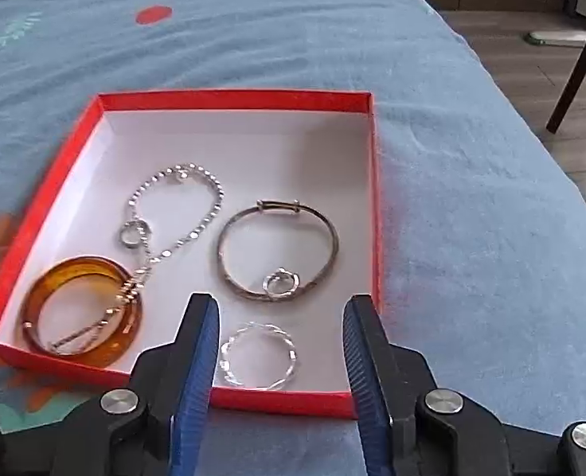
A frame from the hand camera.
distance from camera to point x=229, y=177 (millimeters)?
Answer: Looks like 327 millimeters.
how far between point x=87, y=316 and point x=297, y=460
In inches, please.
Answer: Somewhere around 5.7 inches.
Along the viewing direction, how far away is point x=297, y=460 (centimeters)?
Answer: Roughly 20.4 centimeters from the viewpoint.
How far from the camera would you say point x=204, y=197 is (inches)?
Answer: Close to 12.5 inches.
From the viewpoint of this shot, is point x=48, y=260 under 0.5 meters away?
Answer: yes
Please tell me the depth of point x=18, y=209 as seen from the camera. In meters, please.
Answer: 0.311 meters from the camera.
